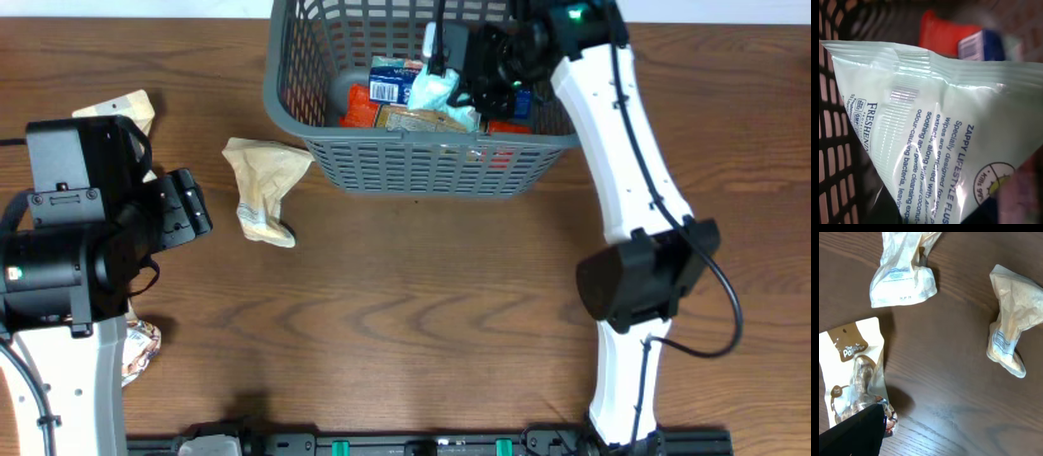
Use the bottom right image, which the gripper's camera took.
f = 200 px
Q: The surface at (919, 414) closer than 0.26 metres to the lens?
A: no
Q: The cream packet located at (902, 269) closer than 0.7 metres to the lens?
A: yes
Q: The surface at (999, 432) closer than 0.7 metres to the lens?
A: yes
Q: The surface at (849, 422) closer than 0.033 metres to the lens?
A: no
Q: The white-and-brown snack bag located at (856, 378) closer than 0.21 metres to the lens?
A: no
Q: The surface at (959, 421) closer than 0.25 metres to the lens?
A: no
